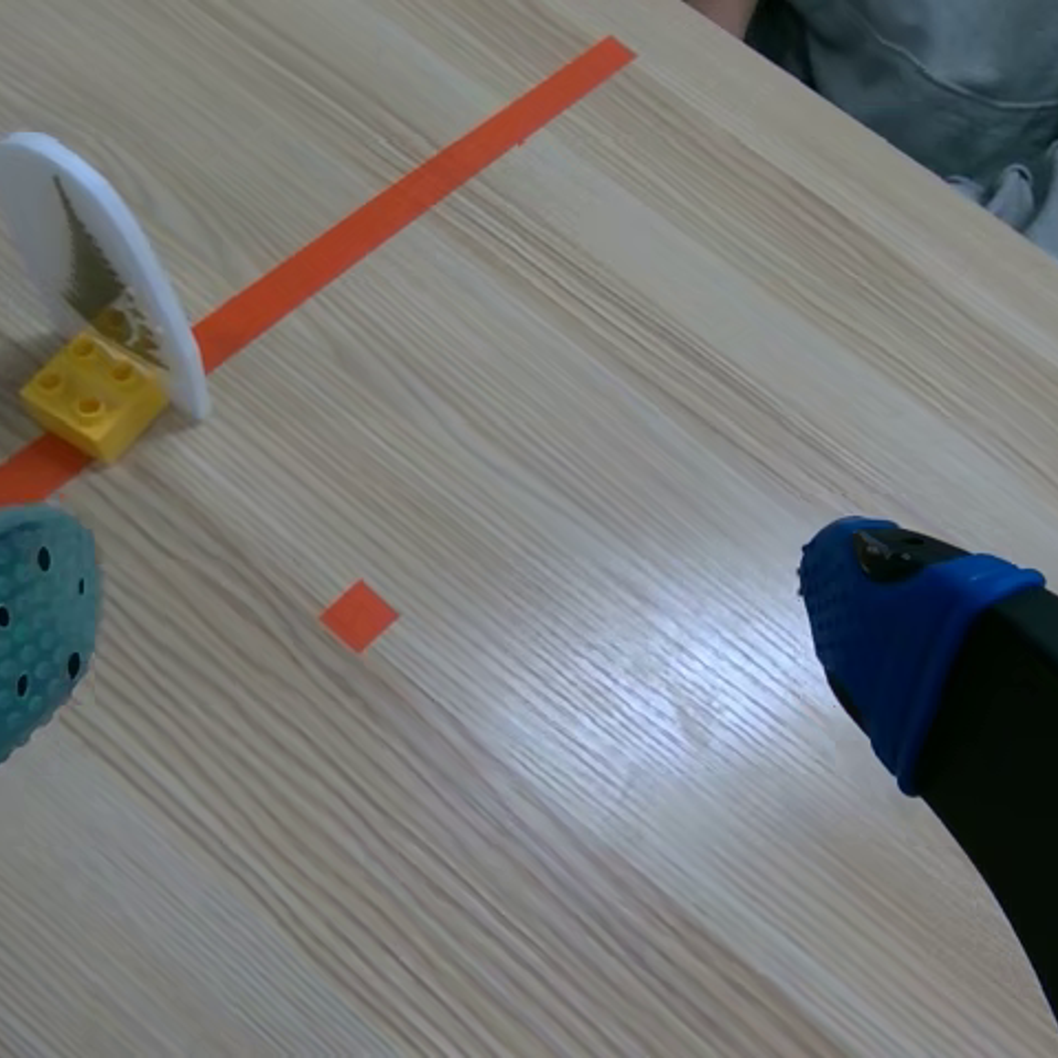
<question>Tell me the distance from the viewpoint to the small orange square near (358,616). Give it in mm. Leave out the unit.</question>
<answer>305</answer>
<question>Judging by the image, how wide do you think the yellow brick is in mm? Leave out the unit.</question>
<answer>37</answer>
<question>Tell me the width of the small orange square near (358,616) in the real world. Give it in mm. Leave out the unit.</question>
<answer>20</answer>
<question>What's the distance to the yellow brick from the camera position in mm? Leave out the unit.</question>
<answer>292</answer>
